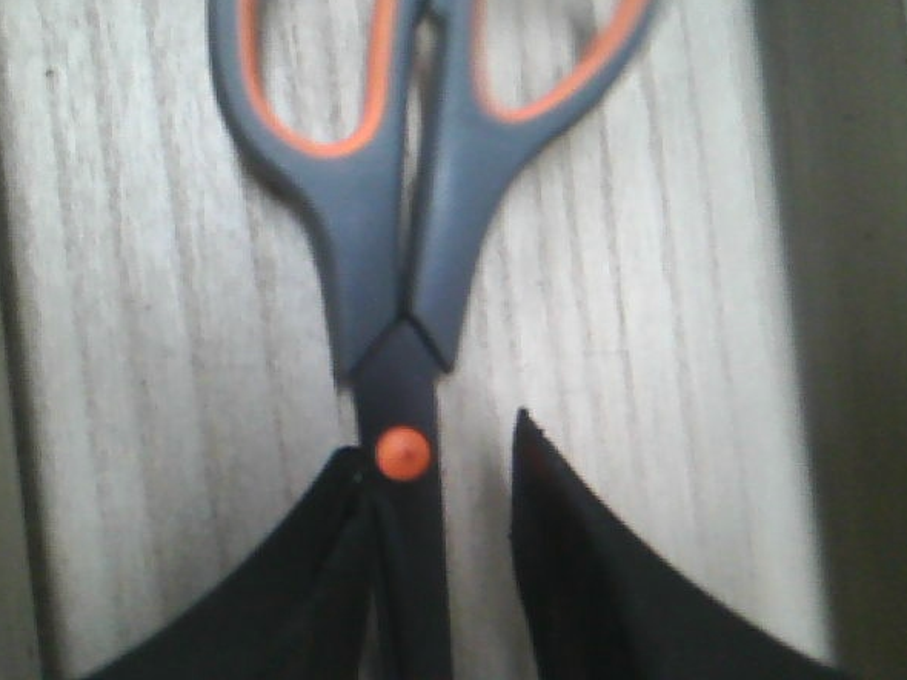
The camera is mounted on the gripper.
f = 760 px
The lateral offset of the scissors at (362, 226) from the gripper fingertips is 1.7 cm to the left.
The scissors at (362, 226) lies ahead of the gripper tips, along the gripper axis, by 4.3 cm.
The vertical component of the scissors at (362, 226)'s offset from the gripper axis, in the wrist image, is 3.2 cm up.
